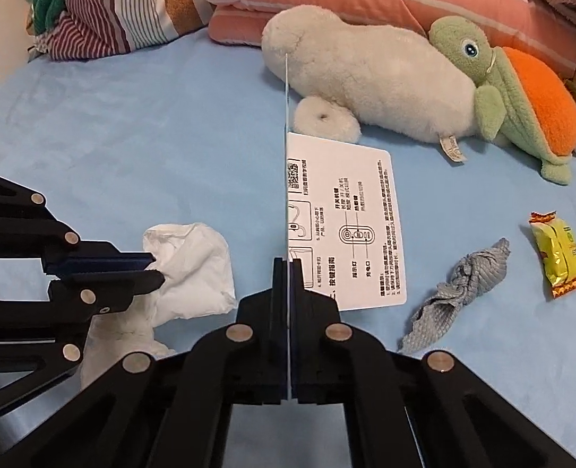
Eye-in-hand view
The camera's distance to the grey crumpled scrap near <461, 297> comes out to 9 inches.
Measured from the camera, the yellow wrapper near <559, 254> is 9 inches away.
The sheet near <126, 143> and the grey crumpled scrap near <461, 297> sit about 16 inches from each other.
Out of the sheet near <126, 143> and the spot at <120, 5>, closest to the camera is the sheet near <126, 143>.
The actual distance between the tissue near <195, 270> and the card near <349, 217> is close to 3 inches.
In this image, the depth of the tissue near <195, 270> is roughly 7 inches.
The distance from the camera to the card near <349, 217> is 6 inches.
